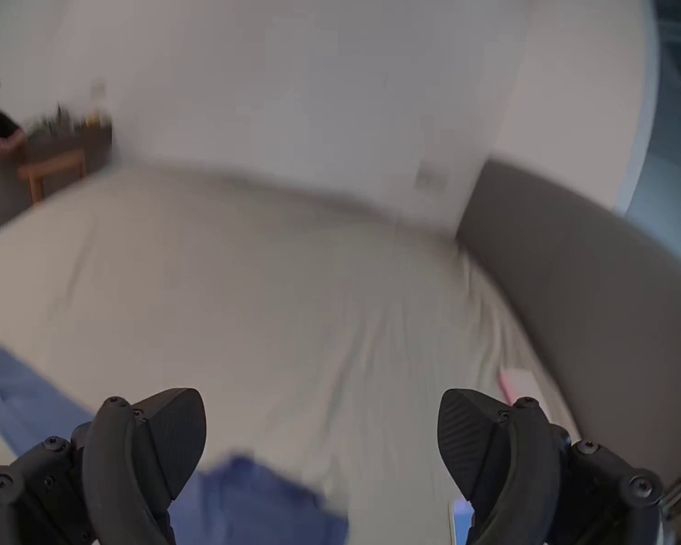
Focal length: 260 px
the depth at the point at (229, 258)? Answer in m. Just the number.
0.66

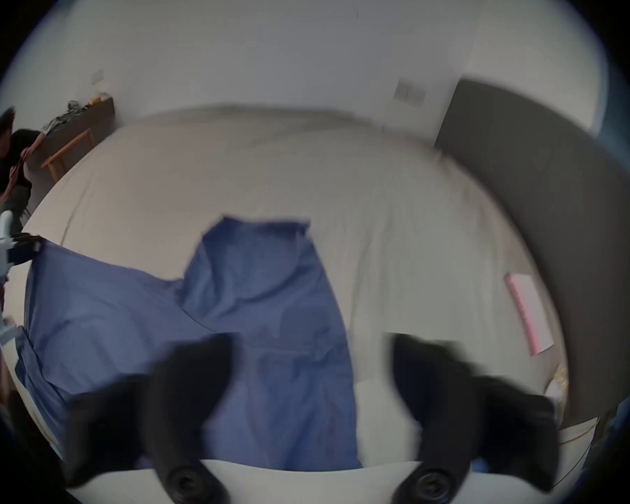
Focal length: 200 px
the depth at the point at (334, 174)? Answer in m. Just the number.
0.46

